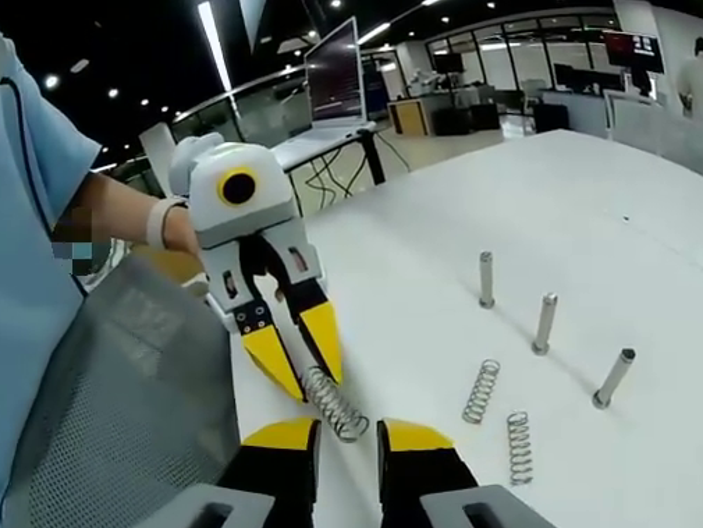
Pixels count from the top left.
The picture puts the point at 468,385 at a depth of 21 cm.
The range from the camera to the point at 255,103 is 514 cm.
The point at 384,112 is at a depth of 526 cm.
